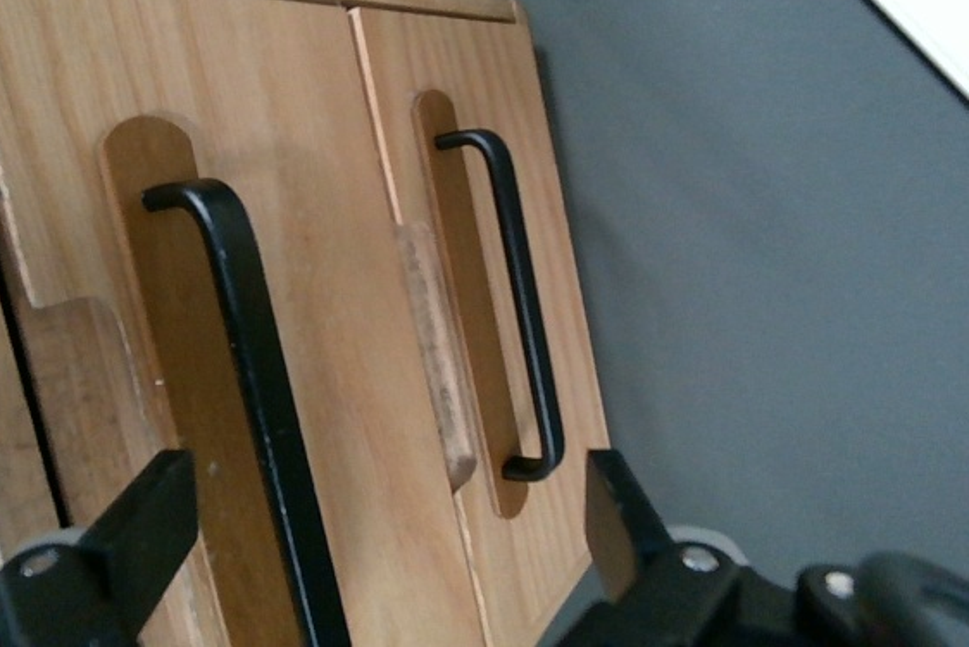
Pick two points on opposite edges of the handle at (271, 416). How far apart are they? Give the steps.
Actual size ≈ 12.3 cm
Endpoints: (185, 181), (342, 606)
Apparent size = √((342 − 185)² + (606 − 181)²) = 453 px
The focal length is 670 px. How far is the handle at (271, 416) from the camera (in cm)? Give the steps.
Depth = focal length × actual size ÷ apparent size = 670 × 12.3 ÷ 453 = 18.2 cm
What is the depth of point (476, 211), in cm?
32.4
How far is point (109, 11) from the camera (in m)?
0.18
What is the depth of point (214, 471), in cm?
18.6
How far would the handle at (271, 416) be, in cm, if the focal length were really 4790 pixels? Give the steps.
Depth = focal length × actual size ÷ apparent size = 4790 × 12.3 ÷ 453 = 130.1 cm
